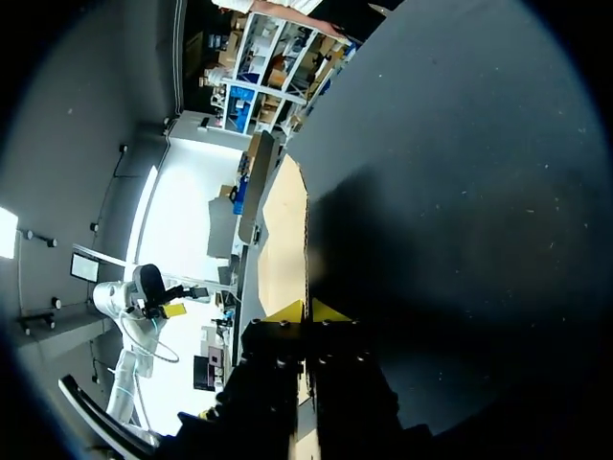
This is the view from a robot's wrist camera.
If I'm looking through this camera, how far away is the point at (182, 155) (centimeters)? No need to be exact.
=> Roughly 313 cm from the viewpoint.
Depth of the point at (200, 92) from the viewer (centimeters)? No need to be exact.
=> Estimated at 275 cm.
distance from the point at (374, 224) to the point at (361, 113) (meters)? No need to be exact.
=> My estimate is 0.14 m.
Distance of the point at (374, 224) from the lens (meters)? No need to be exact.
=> Roughly 0.15 m from the viewpoint.
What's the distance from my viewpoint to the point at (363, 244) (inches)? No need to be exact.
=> The point at (363, 244) sits about 6 in away.
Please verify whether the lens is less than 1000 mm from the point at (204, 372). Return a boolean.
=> False
